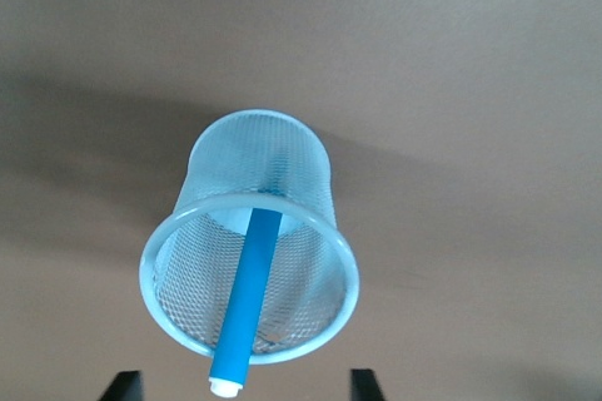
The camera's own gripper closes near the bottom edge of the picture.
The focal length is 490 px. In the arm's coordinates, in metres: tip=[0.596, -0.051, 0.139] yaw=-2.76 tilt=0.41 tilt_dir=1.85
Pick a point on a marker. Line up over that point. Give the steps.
Marker: at (247, 301)
Where the gripper would land: (257, 290)
Gap right in the picture ~ -0.004 m
Gap up in the picture ~ -0.004 m
Picture right, in the arm's axes = (cos(yaw), sin(yaw)) = (cos(-2.76), sin(-2.76)) = (-0.928, -0.372)
Picture up, in the arm's axes = (-sin(yaw), cos(yaw)) = (0.372, -0.928)
Move = gap right * picture right + gap up * picture up = -0.004 * (-0.928, -0.372) + (-0.004) * (0.372, -0.928) = (0.002, 0.005) m
Goal = tip + move = (0.596, -0.051) + (0.002, 0.005) = (0.598, -0.046) m
Length of the move = sqrt(0.002**2 + 0.005**2) = 0.005 m
Lined up to begin with (within 0.02 m)? 0.005 < 0.02, so yes
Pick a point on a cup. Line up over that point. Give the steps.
Cup: at (280, 179)
Where the gripper would land: (257, 290)
Gap right in the picture ~ 0.010 m
Gap up in the picture ~ 0.044 m
Picture right, in the arm's axes = (cos(yaw), sin(yaw)) = (cos(-2.76), sin(-2.76)) = (-0.928, -0.372)
Picture up, in the arm's axes = (-sin(yaw), cos(yaw)) = (0.372, -0.928)
Move = gap right * picture right + gap up * picture up = 0.010 * (-0.928, -0.372) + 0.044 * (0.372, -0.928) = (0.007, -0.045) m
Goal = tip + move = (0.596, -0.051) + (0.007, -0.045) = (0.603, -0.096) m
Length of the move = sqrt(0.007**2 + (-0.045)**2) = 0.046 m
Lined up to begin with (within 0.02 m)? 0.046 >= 0.02, so no
